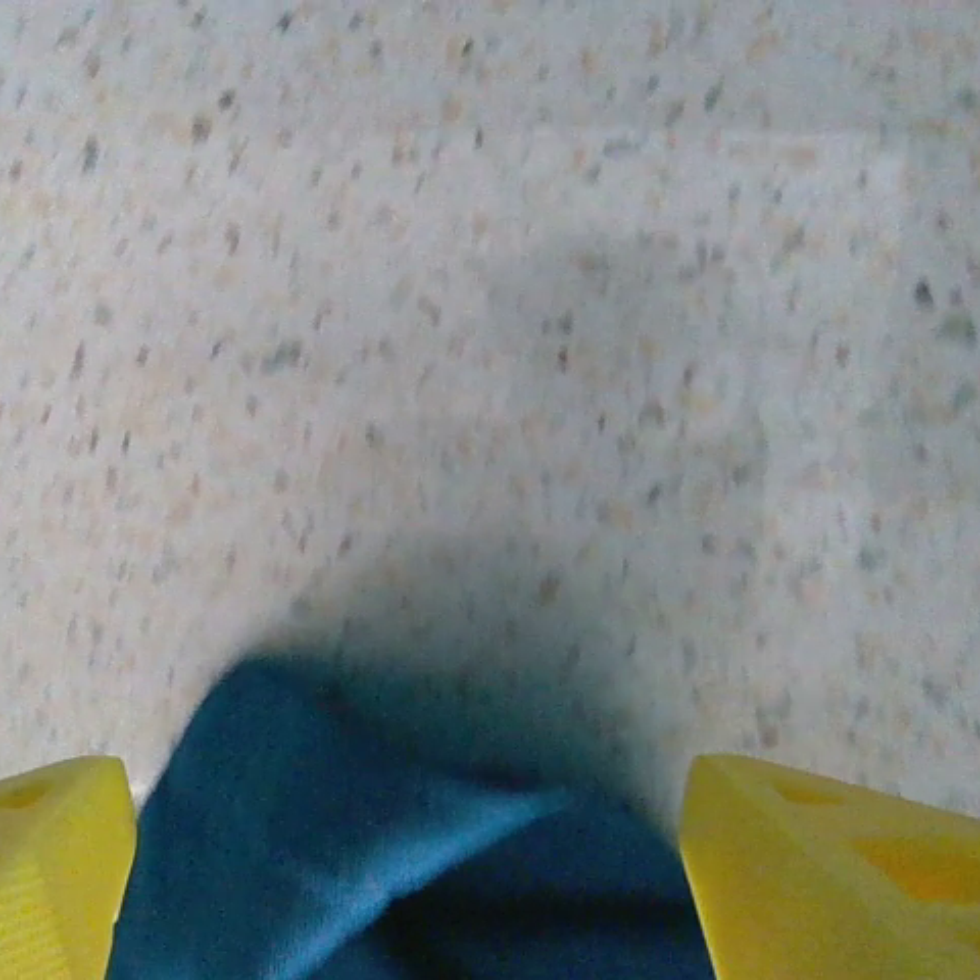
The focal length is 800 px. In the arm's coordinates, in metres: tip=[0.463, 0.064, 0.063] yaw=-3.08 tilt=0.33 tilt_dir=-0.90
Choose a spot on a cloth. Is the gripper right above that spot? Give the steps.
Cloth: pixel (305, 852)
Going straight down, the gripper lands at: (455, 644)
Gap right in the picture ≈ -0.021 m
Gap up in the picture ≈ -0.028 m
Picture right, in the arm's axes = (cos(yaw), sin(yaw)) = (cos(-3.08), sin(-3.08)) = (-0.998, -0.062)
Picture up, in the arm's axes = (-sin(yaw), cos(yaw)) = (0.062, -0.998)
Move = gap right * picture right + gap up * picture up = -0.021 * (-0.998, -0.062) + (-0.028) * (0.062, -0.998) = (0.019, 0.029) m
Target = tip + move = (0.463, 0.064) + (0.019, 0.029) = (0.482, 0.093) m
Length of the move = sqrt(0.019^2 + 0.029^2) = 0.035 m
Lined up (within 0.02 m)? 0.035 >= 0.02, so no
